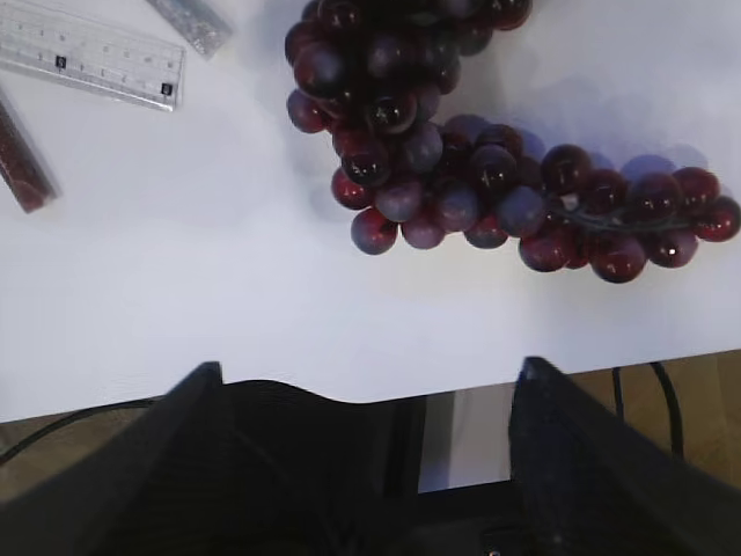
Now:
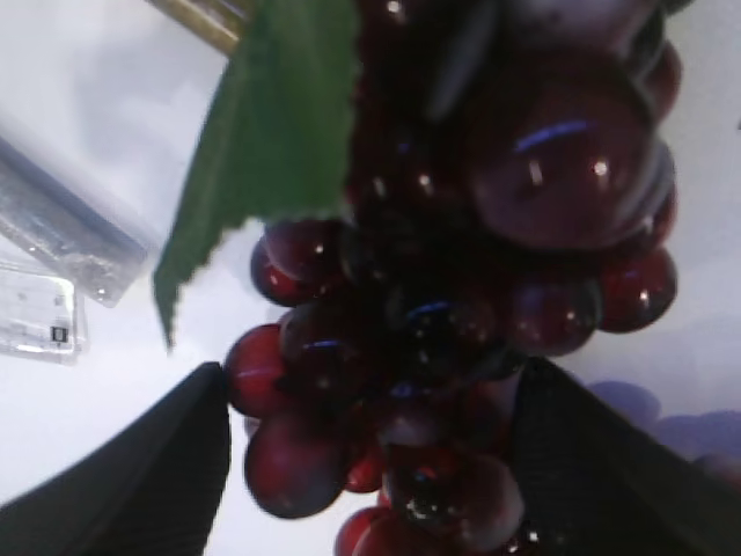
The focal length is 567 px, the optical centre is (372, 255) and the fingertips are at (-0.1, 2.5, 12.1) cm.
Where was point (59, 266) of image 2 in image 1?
[183, 29]
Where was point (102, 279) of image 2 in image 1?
[205, 39]
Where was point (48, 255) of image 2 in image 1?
[178, 20]
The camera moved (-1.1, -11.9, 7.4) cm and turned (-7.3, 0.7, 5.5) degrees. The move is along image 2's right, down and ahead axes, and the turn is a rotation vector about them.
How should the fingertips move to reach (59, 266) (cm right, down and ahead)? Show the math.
Same point in image 1: (183, 29)
Lens distortion: small
Corrected for the turn = (183, 29) rotated by (7.3, -0.7, -5.5) degrees = (138, -39)
Disparity in y = -39 - 266 = -305 px
Pixels from centre = -39 - 255 = -294 px
Depth = (focal length × move down - pixels from centre × move ahead) / disparity = (567 × (-11.9) - (-294) × 7.4) / (-305) = (-6747.3 - (-2175.6)) / (-305) = -4571.7 / (-305) = 15.0 cm
Right of the camera = (x - centre x) × depth / focal length = (59 - 372) × 15.0 / 567 = -8.3 cm
Down from the camera = (y - centre y) × depth / focal length = (266 - 255) × 15.0 / 567 = 0.3 cm
Offset = (right, down, depth) - fingertips = (-8.3, 0.3, 15.0) - (-0.1, 2.5, 12.1) = (-8.2, -2.2, 2.9) cm
Would the fingertips close on that exact spot? no
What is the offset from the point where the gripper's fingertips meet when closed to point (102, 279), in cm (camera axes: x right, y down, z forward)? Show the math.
Same point in image 1: (205, 39)
Lens distortion: small
Corrected for the turn = (205, 39) rotated by (7.3, -0.7, -5.5) degrees = (163, -30)
Disparity in y = -30 - 279 = -309 px
Pixels from centre = -30 - 255 = -285 px
Depth = (focal length × move down - pixels from centre × move ahead) / disparity = (567 × (-11.9) - (-285) × 7.4) / (-309) = (-6747.3 - (-2109)) / (-309) = -4638.3 / (-309) = 15.0 cm
Right of the camera = (x - centre x) × depth / focal length = (102 - 372) × 15.0 / 567 = -7.1 cm
Down from the camera = (y - centre y) × depth / focal length = (279 - 255) × 15.0 / 567 = 0.6 cm
Offset = (right, down, depth) - fingertips = (-7.1, 0.6, 15.0) - (-0.1, 2.5, 12.1) = (-7.0, -1.9, 2.9) cm
Would the fingertips close on that exact spot? no
